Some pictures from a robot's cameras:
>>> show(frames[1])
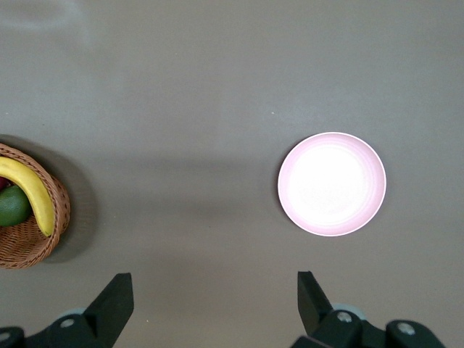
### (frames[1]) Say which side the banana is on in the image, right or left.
left

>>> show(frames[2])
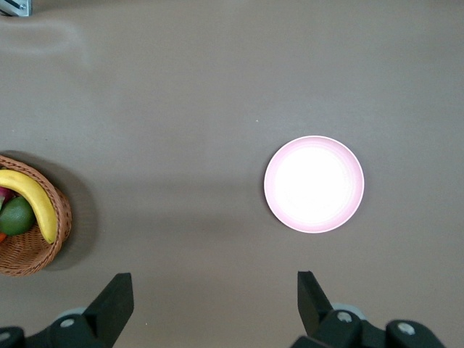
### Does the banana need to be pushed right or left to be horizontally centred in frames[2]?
right

